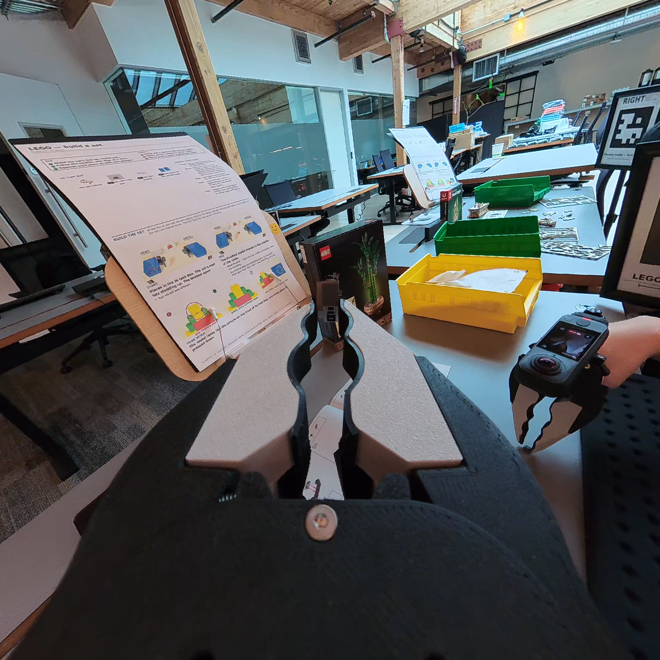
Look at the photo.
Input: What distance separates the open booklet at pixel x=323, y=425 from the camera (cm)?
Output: It's about 48.3 cm away.
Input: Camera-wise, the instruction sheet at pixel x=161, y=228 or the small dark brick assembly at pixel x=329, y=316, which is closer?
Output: Should be the small dark brick assembly.
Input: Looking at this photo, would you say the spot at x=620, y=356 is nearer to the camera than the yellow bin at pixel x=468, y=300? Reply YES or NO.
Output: YES.
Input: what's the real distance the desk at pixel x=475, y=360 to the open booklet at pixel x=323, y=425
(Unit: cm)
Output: About 33.4 cm, straight-line.
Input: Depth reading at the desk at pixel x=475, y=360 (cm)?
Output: Roughly 56.3 cm.
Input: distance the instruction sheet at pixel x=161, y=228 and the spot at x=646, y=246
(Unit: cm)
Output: Looks like 90.0 cm.
